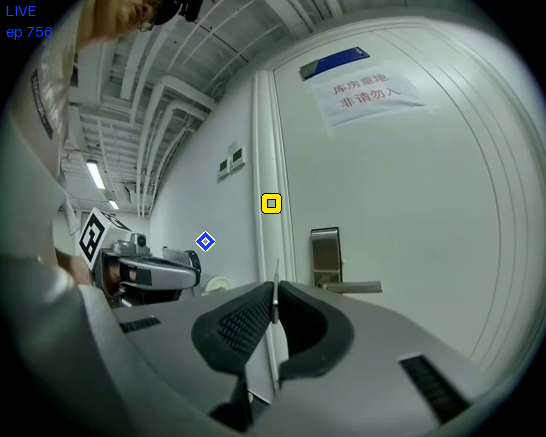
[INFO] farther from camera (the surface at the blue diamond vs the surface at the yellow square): the surface at the blue diamond
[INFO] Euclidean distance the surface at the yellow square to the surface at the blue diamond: 51 cm
